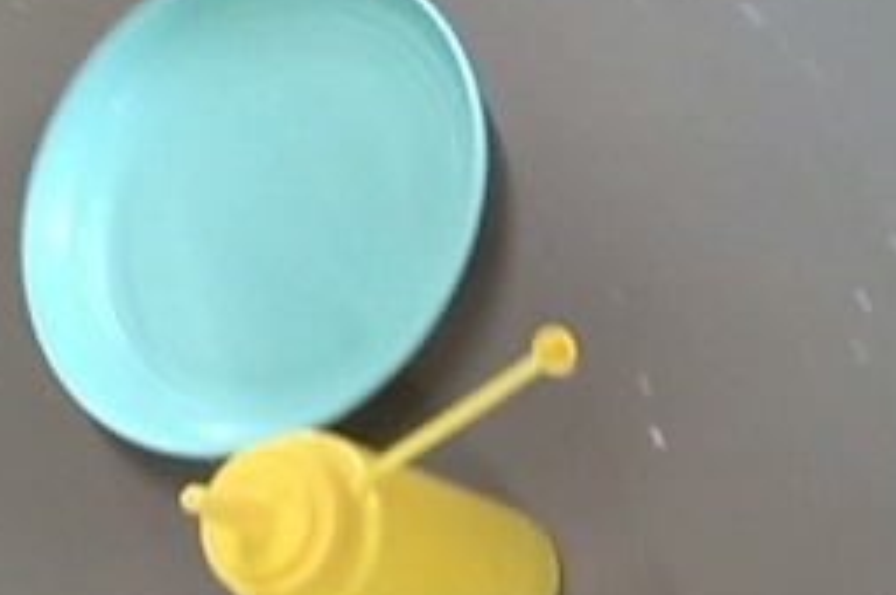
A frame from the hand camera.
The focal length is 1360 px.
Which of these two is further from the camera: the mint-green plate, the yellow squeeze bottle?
mint-green plate
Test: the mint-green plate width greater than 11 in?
nope
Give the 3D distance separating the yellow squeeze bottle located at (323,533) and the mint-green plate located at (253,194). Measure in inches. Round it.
9
